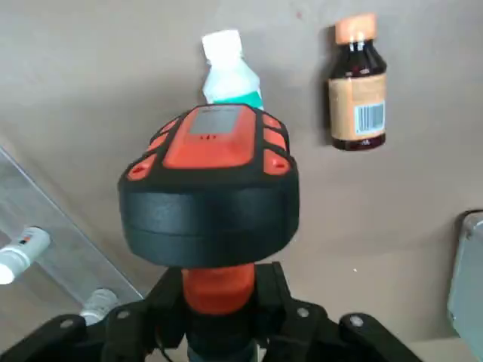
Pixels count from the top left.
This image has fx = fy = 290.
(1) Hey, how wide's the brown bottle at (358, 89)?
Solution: 44 mm
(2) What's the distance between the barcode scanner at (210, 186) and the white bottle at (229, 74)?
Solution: 164 mm
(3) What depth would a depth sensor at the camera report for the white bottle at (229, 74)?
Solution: 219 mm
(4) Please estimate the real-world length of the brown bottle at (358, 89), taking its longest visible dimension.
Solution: 99 mm
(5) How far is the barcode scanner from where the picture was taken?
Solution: 77 mm
